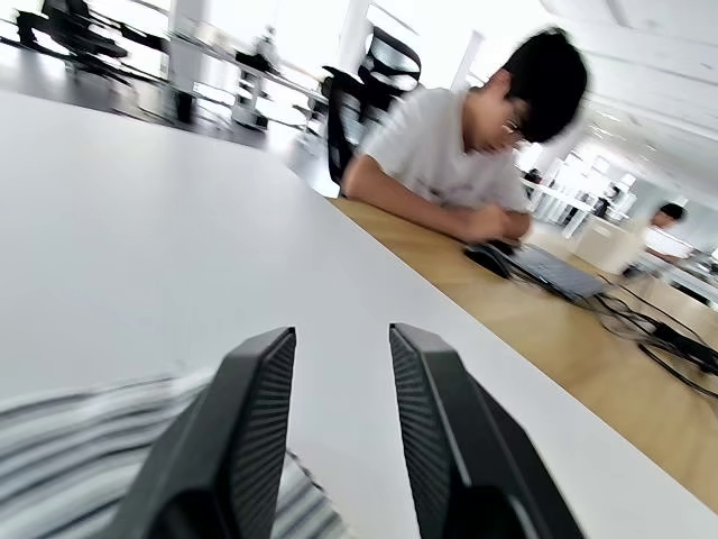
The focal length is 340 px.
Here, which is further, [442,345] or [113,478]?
[113,478]

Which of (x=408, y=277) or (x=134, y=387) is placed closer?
(x=134, y=387)

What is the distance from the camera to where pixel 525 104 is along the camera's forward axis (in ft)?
2.465

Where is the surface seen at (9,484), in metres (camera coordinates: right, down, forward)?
(-0.133, 0.073, 0.126)

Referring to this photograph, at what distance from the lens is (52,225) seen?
0.276 m

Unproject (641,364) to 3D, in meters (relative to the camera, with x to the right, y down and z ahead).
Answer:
(0.412, 0.100, 0.491)

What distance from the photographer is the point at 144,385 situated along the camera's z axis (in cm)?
18.2

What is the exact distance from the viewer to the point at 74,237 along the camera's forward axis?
274 mm

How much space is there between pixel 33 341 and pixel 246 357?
192 mm

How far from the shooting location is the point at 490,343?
1.214 feet

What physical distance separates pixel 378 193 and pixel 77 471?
69.8cm

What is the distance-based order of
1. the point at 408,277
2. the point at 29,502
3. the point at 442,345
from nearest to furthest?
the point at 442,345 < the point at 29,502 < the point at 408,277

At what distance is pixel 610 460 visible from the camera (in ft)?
0.911

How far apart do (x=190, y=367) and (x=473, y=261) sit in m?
0.563

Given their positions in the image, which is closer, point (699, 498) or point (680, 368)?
point (699, 498)

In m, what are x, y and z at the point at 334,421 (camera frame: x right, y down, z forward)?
(-0.013, 0.080, 0.216)

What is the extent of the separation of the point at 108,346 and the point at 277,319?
0.367 feet

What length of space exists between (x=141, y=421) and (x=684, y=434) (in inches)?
20.15

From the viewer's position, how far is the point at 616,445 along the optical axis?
0.296 meters

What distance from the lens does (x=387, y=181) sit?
0.760 meters

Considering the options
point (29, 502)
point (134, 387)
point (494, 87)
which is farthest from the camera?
point (494, 87)

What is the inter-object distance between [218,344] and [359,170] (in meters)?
0.629

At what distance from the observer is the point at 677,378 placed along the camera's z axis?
1.621 ft
